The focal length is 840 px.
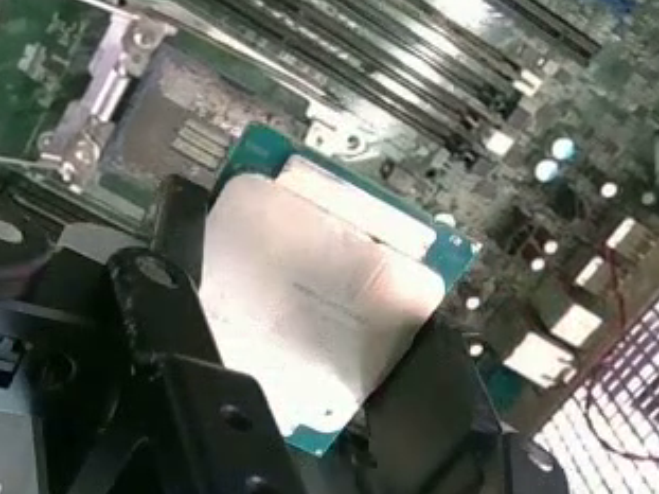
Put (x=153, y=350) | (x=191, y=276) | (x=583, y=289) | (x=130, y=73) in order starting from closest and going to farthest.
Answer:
(x=153, y=350) < (x=191, y=276) < (x=130, y=73) < (x=583, y=289)

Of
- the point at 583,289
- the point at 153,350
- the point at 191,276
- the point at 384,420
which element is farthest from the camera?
the point at 583,289

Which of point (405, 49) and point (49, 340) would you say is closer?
point (49, 340)

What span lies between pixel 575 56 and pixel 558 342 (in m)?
0.104

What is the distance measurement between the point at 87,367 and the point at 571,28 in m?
0.239

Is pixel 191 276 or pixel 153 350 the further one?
pixel 191 276

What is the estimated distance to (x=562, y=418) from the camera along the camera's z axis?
324mm

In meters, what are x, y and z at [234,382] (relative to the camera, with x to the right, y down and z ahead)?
(-0.011, 0.015, 0.091)

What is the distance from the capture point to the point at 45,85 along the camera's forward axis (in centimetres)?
29.5

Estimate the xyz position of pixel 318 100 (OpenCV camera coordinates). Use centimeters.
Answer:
(-0.4, -5.2, 30.7)

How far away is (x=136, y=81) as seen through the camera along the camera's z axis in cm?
29.4

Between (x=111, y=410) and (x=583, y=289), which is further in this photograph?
(x=583, y=289)

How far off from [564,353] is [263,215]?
0.718 ft

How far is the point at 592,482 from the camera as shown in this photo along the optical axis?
0.291 meters

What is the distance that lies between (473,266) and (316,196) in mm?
212

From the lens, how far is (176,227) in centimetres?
13.1

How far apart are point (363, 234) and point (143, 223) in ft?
0.631

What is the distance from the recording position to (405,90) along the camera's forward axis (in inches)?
12.12

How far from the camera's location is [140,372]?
0.297ft

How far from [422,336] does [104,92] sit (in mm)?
184

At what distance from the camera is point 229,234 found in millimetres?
137

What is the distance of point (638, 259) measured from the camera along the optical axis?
0.327m

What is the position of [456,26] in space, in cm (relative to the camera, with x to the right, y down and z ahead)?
(4.3, -7.5, 30.1)
